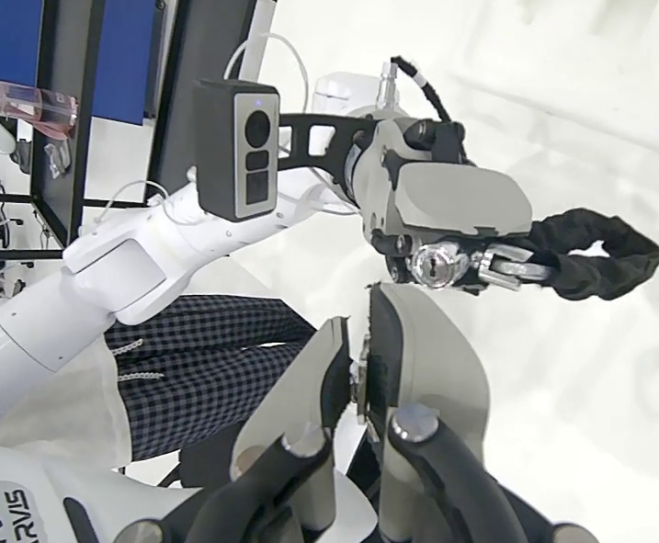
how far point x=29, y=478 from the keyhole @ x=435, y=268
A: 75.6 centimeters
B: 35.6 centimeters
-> B
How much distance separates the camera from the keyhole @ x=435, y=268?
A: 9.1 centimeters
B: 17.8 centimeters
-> B
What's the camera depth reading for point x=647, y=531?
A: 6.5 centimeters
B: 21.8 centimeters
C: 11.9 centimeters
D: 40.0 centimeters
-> D
